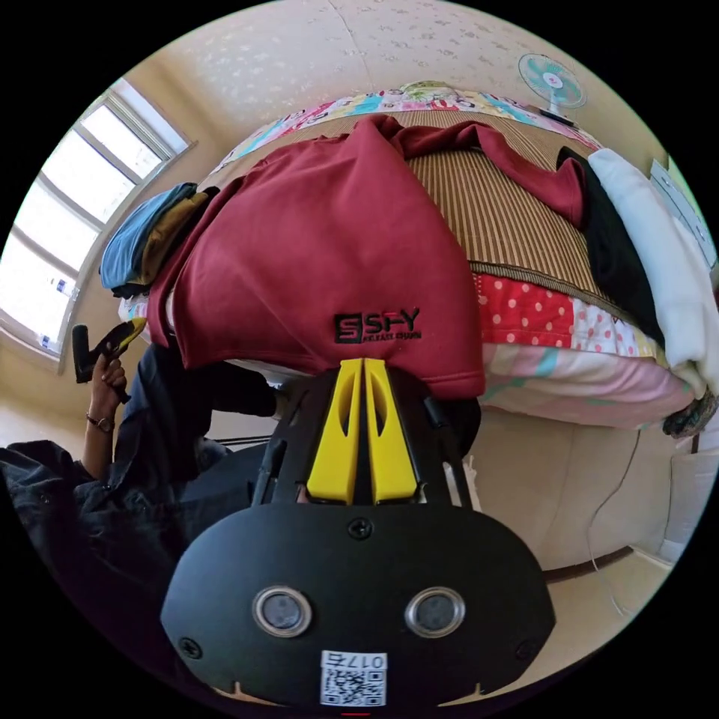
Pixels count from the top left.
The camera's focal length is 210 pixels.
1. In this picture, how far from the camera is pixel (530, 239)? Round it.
I'd say 21 centimeters.
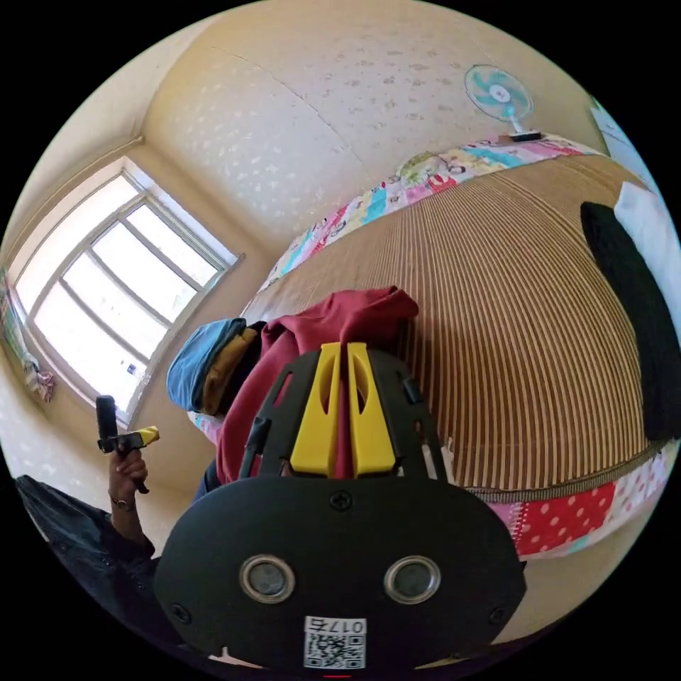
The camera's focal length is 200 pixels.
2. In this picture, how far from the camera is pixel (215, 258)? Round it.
I'd say 215 centimeters.
